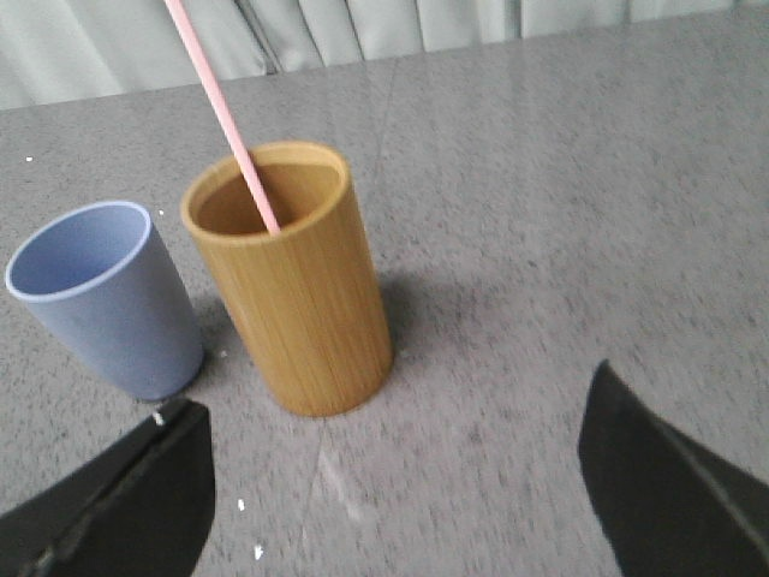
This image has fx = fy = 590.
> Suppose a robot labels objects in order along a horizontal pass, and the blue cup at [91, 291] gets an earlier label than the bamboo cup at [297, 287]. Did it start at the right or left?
left
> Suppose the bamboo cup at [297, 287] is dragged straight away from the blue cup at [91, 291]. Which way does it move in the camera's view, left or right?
right
